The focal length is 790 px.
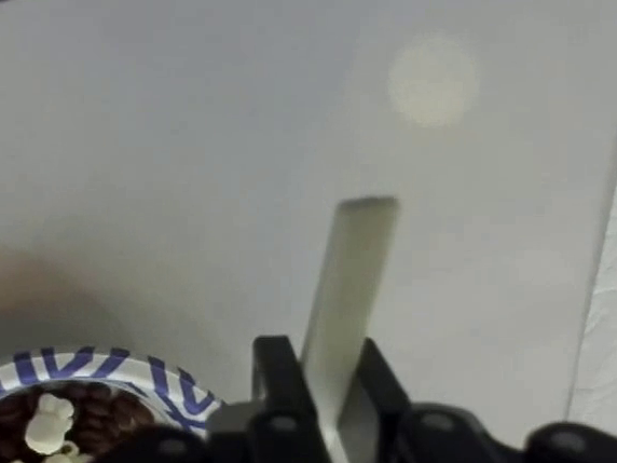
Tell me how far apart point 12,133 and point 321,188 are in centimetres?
11.6

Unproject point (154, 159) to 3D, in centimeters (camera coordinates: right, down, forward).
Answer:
(-5.5, -2.6, 28.2)

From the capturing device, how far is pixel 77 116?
269 millimetres

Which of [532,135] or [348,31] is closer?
[348,31]

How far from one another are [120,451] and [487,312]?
25.5 cm

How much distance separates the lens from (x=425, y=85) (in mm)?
311

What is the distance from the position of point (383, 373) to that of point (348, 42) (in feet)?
0.57

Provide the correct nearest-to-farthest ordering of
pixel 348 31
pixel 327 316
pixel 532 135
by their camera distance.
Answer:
pixel 327 316, pixel 348 31, pixel 532 135

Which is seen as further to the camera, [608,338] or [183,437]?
[608,338]

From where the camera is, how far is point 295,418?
129 millimetres

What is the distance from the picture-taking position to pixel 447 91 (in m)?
0.32

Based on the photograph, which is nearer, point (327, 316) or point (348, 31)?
point (327, 316)

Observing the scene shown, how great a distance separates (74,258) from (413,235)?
13.4 centimetres

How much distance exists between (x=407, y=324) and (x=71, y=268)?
141 millimetres

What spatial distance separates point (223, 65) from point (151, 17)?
0.03 metres

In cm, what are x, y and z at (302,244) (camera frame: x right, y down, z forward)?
(-0.3, 0.5, 31.0)

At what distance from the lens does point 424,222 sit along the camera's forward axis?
327 millimetres

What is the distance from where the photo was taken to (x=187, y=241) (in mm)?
294

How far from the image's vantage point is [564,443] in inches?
4.95

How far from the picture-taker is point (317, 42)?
292 millimetres

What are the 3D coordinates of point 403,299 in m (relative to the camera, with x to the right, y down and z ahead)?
(0.038, 0.028, 0.333)

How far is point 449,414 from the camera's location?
0.442ft

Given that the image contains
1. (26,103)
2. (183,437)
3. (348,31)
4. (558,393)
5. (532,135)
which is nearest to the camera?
(183,437)
